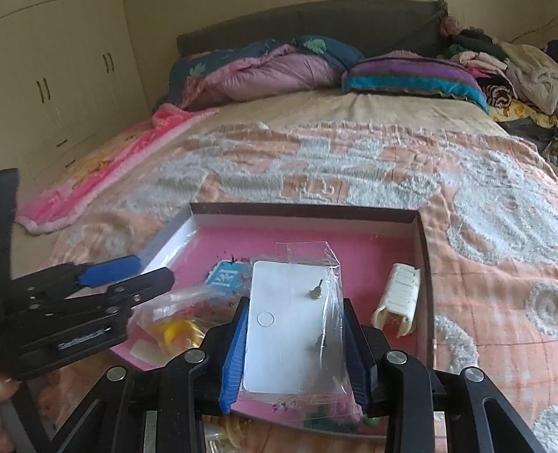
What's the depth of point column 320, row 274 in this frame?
Point column 320, row 274 sits about 12.0 centimeters away.
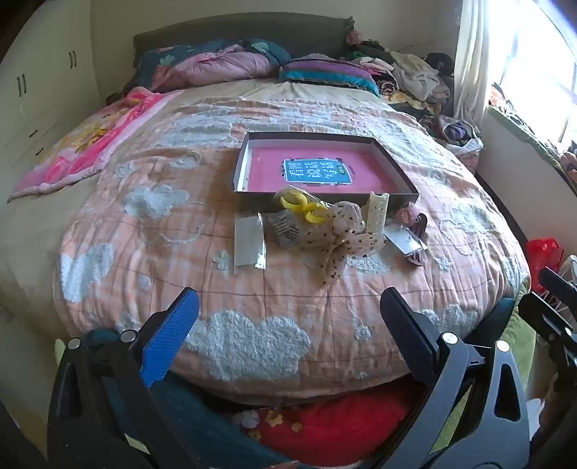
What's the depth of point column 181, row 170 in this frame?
Point column 181, row 170 sits about 40.6 centimeters away.
